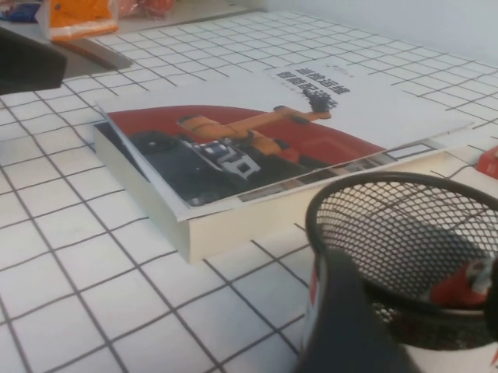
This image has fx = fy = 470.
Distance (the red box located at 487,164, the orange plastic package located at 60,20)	0.673m
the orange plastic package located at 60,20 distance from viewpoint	0.773m
